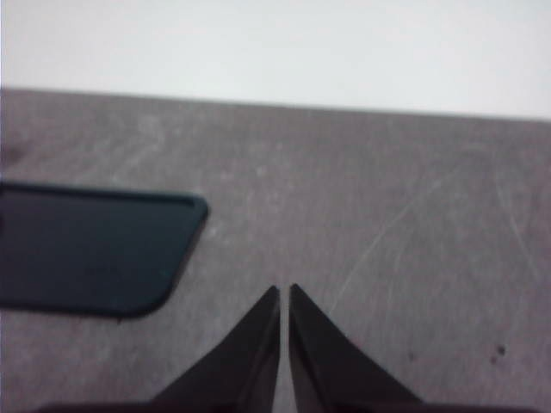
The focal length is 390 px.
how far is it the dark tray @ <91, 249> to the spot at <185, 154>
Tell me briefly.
I get 8.2 inches.
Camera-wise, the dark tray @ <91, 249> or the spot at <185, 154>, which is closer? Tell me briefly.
It's the dark tray @ <91, 249>.
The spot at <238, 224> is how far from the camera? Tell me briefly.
It's roughly 14.7 inches from the lens.
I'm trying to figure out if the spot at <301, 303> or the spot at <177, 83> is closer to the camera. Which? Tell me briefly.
Looks like the spot at <301, 303>.
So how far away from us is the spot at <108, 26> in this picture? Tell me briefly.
Its depth is about 26.0 inches.
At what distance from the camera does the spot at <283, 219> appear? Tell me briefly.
The depth is 15.2 inches.
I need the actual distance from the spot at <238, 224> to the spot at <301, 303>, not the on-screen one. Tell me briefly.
10.7 inches
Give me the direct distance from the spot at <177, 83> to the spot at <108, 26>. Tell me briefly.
approx 5.6 inches
